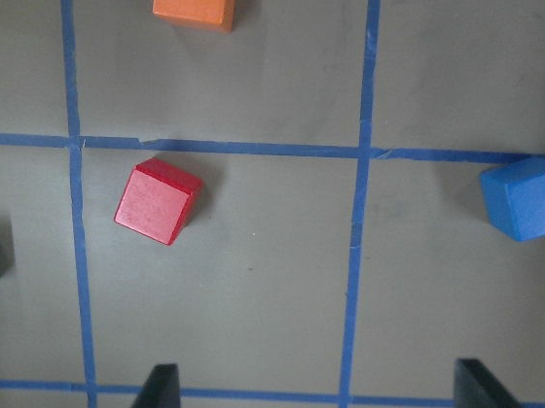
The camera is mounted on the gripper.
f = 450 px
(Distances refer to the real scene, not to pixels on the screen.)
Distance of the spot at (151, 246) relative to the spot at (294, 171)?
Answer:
14.5 centimetres
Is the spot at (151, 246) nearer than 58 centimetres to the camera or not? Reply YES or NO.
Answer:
YES
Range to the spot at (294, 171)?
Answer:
38.8 centimetres
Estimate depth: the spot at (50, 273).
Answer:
41.7 centimetres
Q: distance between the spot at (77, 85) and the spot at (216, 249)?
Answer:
18.0 centimetres
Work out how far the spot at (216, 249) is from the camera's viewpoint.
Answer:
40.6 centimetres
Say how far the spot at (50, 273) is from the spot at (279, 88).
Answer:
26.6 centimetres
